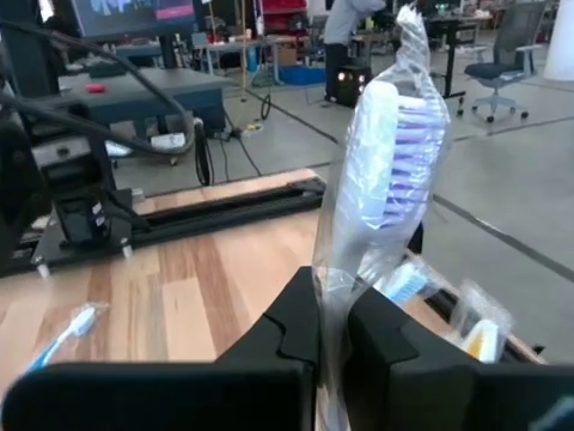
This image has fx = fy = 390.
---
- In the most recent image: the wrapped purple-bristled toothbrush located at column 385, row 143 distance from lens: 78 millimeters
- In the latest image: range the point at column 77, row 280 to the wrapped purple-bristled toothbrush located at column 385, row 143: 519 millimeters
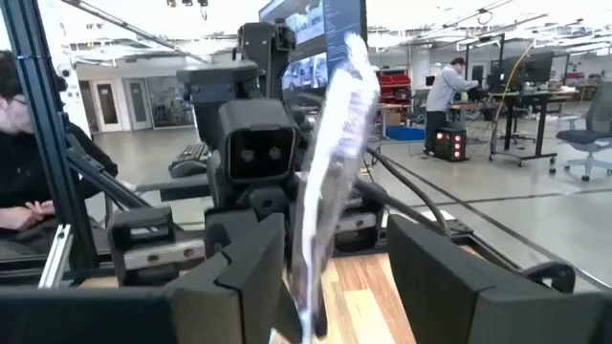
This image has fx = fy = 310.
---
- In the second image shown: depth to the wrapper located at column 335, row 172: 122 millimeters
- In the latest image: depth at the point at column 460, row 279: 63 millimeters
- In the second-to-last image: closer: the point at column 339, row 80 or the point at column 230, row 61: the point at column 339, row 80
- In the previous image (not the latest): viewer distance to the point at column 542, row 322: 1568 millimeters
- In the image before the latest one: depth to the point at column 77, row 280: 497 millimeters
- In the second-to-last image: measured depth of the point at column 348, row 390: 82 millimeters
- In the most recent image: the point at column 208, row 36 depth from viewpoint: 4557 millimeters
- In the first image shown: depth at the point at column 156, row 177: 3121 millimeters
